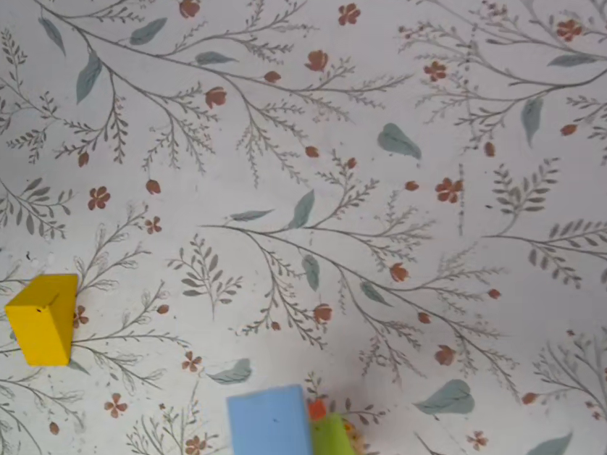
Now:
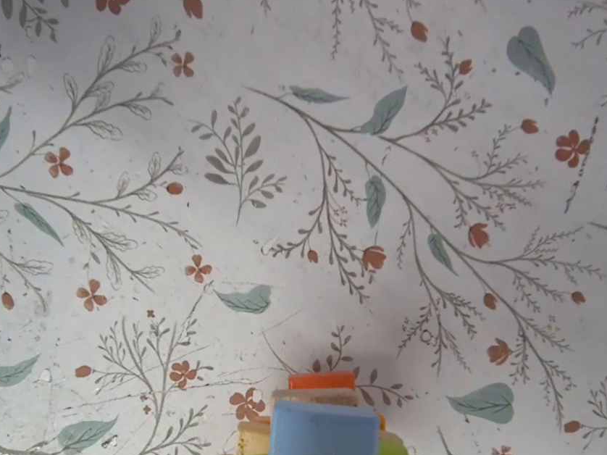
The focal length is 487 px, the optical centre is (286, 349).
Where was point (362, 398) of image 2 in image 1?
[341, 425]
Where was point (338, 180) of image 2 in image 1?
[280, 266]
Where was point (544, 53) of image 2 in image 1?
[406, 136]
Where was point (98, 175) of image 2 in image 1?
[107, 317]
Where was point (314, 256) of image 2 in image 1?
[276, 326]
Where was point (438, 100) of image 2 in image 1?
[338, 190]
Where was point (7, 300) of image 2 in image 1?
[54, 428]
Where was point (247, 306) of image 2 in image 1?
[234, 379]
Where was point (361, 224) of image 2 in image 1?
[306, 292]
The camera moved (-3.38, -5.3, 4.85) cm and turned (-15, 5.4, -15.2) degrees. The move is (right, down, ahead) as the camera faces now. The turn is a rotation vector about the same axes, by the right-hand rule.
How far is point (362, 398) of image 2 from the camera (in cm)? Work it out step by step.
Same point in image 1: (341, 425)
Lens distortion: small
Corrected for the turn = (341, 425) rotated by (15, -5.4, 15.2) degrees = (290, 304)
Parallax in y = 304 − 398 = -94 px
Pixels from centre = 304 − 349 = -45 px
Depth = (focal length × move down − pixels from centre × move ahead) / parallax = (487 × (-5.3) − (-45) × 4.85) / (-94) = (-2581.1 − (-218.25)) / (-94) = -2362.85 / (-94) = 25.1 cm
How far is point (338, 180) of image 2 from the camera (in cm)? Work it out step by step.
Same point in image 1: (280, 266)
Lens distortion: small, but non-square pixels can throw off triangulation
Depth ≈ 24.2 cm
